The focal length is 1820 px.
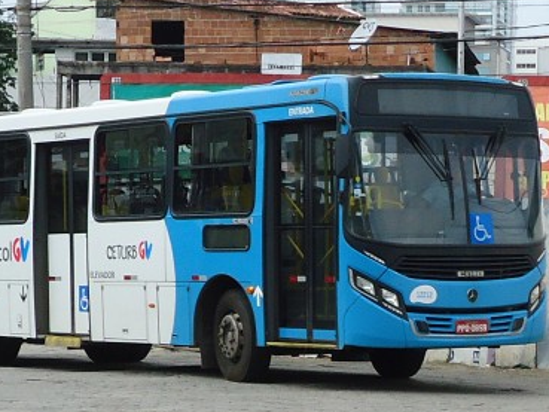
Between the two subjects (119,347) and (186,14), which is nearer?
(119,347)

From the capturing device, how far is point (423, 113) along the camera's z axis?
1787cm

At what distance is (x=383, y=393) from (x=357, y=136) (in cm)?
254

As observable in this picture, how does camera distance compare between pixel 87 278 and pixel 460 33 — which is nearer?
pixel 87 278

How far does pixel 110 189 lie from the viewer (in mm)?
20796

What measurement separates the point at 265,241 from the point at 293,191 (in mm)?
590

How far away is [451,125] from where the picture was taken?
18.0 meters

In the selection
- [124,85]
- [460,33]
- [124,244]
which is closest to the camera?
[124,244]

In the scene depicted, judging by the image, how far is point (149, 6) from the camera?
5954 cm

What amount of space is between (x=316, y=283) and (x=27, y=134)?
577cm

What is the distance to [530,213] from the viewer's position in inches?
722

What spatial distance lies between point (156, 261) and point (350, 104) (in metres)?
3.52

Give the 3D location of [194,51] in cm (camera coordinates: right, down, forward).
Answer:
(-271, -521, 6141)

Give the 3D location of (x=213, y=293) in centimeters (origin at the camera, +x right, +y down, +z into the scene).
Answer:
(-64, 93, 1922)

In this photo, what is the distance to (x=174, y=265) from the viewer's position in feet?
64.4

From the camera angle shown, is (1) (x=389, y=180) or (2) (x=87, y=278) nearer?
(1) (x=389, y=180)

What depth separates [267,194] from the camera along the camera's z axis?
1834cm

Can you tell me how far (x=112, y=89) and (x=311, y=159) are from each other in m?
26.3

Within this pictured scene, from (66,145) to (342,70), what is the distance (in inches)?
1234

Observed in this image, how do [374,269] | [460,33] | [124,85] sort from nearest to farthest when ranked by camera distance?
[374,269] < [124,85] < [460,33]

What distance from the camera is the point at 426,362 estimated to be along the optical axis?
2323cm

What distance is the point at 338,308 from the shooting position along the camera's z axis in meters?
17.5

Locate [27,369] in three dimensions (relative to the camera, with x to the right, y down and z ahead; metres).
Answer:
(-3.04, 2.01, 22.29)
